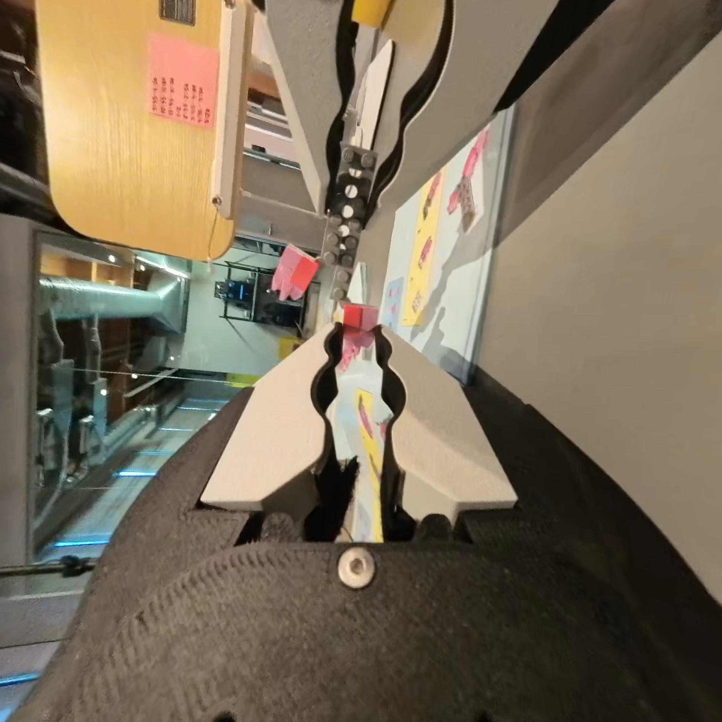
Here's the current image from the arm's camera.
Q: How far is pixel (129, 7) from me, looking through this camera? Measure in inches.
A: Approximately 13.0in
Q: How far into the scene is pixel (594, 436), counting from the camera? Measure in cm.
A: Approximately 8.6cm
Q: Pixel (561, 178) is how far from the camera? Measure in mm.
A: Approximately 106mm
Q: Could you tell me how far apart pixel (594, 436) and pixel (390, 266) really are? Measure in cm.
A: Approximately 19.6cm
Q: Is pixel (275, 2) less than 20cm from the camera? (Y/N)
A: Y
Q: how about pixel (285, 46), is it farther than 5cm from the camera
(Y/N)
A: Y
